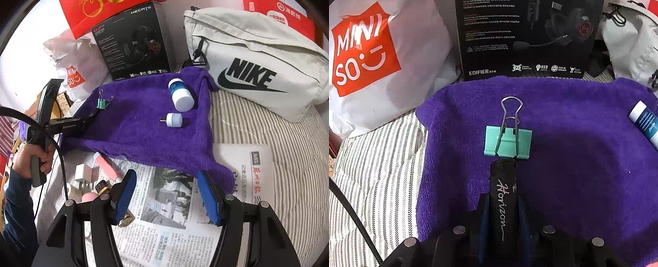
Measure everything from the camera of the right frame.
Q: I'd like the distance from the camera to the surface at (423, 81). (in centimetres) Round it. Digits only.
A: 18
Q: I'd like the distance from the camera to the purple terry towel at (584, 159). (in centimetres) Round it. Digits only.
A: 14
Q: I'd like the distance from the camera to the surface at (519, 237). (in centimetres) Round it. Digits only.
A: 9
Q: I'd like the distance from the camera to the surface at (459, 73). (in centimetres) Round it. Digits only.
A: 24
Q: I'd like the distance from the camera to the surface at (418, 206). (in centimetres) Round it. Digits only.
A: 9
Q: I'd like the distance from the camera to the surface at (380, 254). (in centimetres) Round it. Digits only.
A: 9
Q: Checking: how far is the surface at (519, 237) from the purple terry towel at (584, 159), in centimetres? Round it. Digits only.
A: 10
